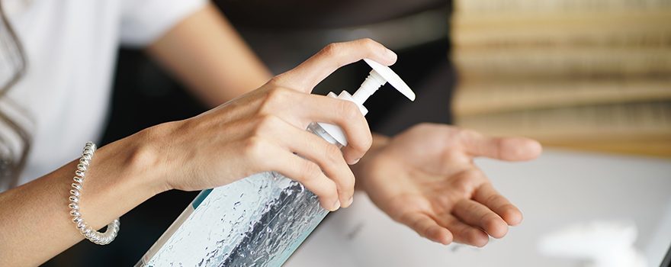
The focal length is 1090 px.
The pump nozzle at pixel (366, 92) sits 0.663 m from the camera.
